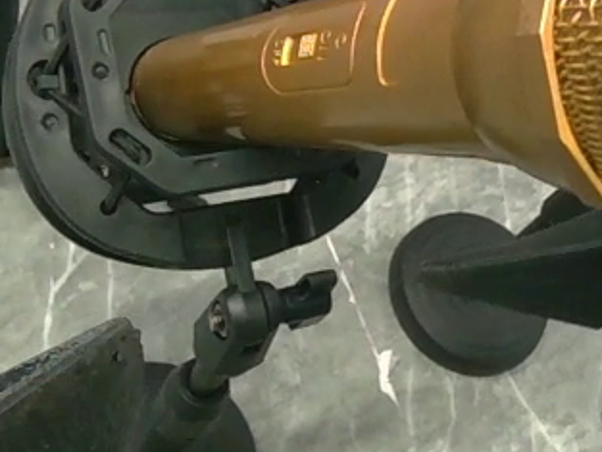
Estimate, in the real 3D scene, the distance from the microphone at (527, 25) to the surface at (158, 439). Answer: 310 mm.
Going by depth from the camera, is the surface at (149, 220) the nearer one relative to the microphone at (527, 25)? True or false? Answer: False.
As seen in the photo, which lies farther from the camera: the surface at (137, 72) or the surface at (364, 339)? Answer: The surface at (364, 339).
